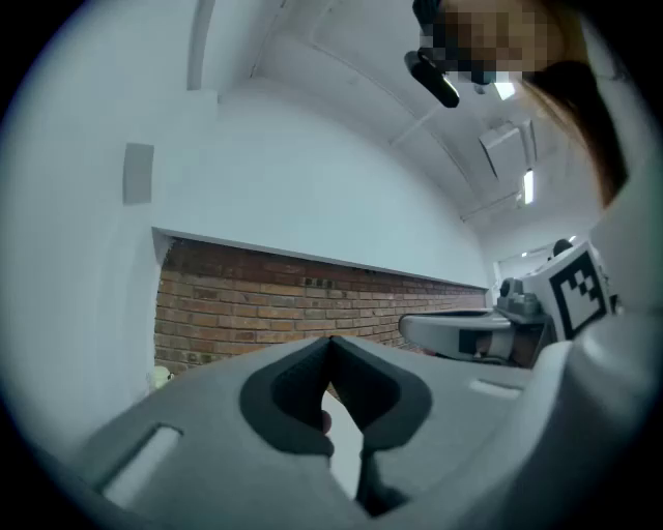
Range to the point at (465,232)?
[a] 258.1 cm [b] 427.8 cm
[a] 258.1 cm
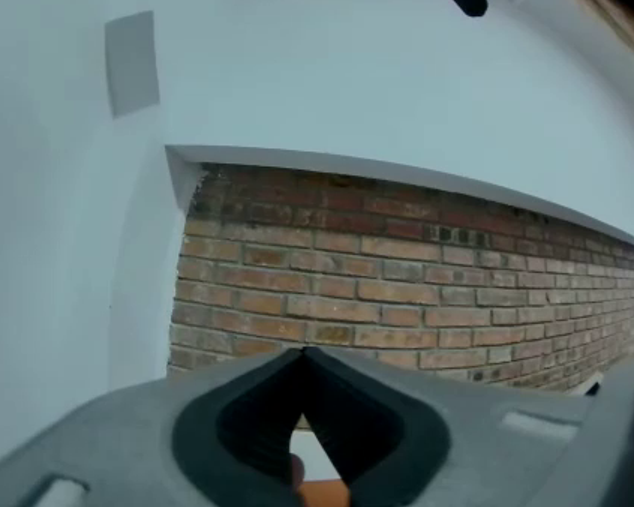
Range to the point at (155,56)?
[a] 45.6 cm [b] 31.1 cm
[b] 31.1 cm
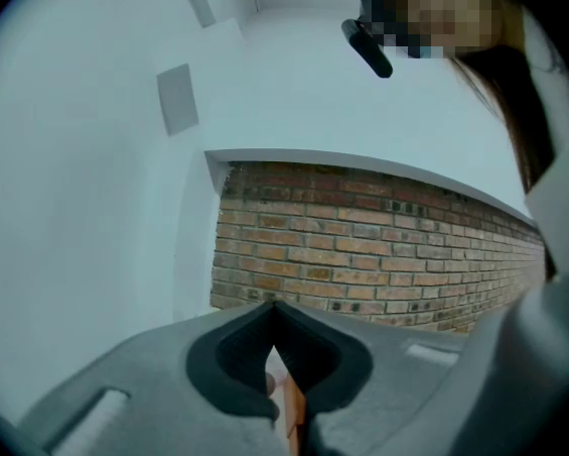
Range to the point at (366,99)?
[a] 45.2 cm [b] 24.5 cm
[a] 45.2 cm
